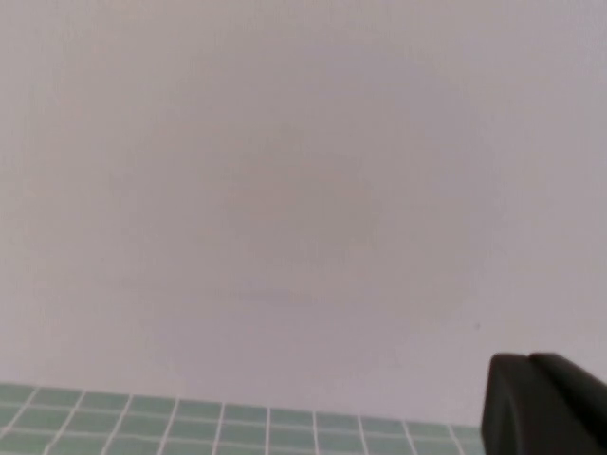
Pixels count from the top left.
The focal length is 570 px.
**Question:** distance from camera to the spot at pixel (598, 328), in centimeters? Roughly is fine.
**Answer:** 60 cm

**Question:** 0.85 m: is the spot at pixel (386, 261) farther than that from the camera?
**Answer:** no

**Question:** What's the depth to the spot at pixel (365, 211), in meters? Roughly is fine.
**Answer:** 0.56 m

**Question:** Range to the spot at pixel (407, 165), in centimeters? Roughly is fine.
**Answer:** 55 cm

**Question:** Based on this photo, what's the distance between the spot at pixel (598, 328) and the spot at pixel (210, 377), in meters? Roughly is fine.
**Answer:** 0.41 m

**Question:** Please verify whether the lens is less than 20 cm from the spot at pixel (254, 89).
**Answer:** no

